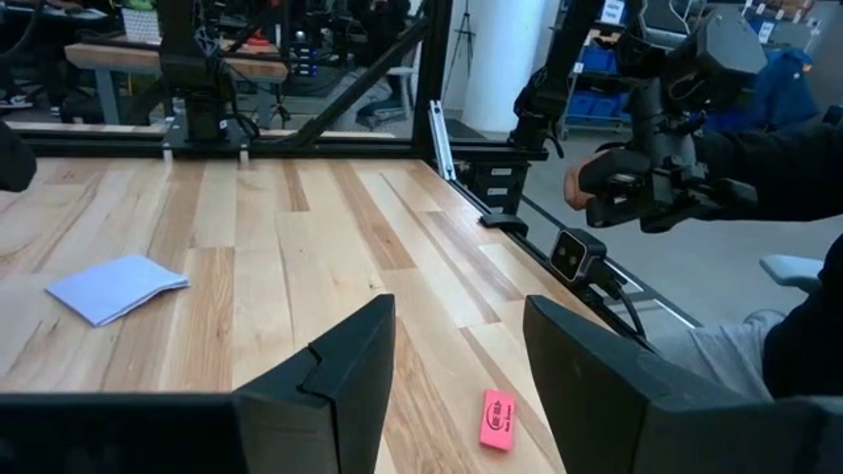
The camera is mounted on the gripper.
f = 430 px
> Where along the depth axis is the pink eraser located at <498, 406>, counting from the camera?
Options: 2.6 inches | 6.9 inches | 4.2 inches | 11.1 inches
11.1 inches
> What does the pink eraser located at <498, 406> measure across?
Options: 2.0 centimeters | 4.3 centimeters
2.0 centimeters
